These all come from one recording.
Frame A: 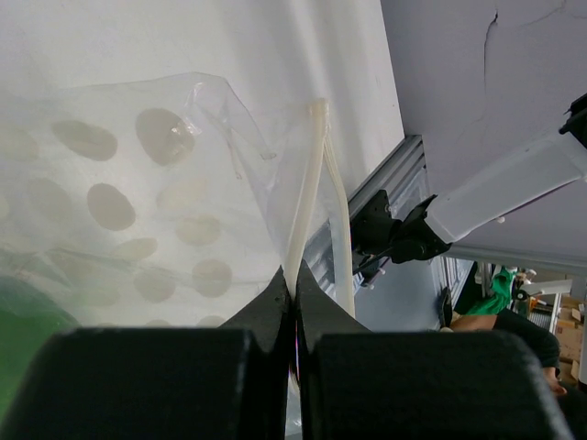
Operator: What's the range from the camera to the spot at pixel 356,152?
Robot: 579 mm.
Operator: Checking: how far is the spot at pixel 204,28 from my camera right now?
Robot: 344 mm.
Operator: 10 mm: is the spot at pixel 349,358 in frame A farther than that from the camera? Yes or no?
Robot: Yes.
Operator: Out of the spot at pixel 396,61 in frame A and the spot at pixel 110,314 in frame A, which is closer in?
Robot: The spot at pixel 110,314 in frame A.
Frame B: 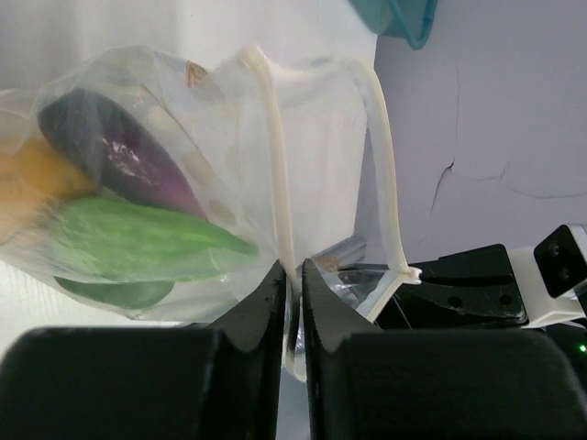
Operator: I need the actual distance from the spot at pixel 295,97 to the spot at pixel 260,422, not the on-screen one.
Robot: 468 mm.
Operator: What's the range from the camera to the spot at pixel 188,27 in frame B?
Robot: 334 mm.
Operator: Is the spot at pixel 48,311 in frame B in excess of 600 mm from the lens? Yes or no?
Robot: No.
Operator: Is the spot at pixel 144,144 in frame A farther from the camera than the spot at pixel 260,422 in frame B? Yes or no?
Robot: Yes.
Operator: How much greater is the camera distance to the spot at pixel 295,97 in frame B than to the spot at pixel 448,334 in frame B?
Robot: 457 mm.
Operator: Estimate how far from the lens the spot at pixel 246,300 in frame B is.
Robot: 100 mm.
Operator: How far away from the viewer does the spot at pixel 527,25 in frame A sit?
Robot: 565 mm.
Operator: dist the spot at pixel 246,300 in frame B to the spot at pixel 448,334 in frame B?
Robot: 73 mm.
